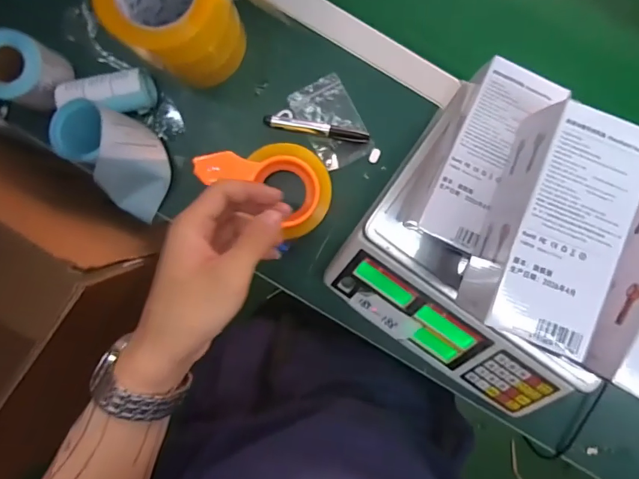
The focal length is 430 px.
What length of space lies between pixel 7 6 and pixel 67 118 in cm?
20.8

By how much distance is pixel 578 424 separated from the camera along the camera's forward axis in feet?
1.783

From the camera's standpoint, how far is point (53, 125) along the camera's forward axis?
453mm

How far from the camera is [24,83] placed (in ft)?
1.561

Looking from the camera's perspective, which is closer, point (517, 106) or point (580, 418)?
point (517, 106)

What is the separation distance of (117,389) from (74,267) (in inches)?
5.92

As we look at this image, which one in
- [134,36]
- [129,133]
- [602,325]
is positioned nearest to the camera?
[602,325]

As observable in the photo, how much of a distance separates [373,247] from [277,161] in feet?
0.470

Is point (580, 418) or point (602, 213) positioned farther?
point (580, 418)

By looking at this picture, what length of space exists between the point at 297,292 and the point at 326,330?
5.9 cm

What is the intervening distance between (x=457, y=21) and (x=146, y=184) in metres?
0.494

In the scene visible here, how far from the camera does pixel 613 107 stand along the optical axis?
61.4 cm

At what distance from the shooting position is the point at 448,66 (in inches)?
25.32

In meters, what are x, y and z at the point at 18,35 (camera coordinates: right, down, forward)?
(-0.315, -0.217, 0.455)

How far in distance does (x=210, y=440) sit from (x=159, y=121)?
36.0cm

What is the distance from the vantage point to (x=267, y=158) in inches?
19.07

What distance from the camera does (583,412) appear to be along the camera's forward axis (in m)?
0.541

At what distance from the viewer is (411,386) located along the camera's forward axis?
1.683ft

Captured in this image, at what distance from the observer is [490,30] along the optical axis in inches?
23.86

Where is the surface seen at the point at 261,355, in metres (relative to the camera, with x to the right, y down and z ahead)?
(-0.056, 0.112, 0.455)

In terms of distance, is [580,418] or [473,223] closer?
[473,223]

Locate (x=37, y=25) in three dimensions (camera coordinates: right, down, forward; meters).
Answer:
(-0.346, -0.266, 0.529)

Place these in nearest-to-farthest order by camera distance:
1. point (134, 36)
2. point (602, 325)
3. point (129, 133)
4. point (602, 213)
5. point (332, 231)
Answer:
point (602, 213), point (602, 325), point (134, 36), point (129, 133), point (332, 231)
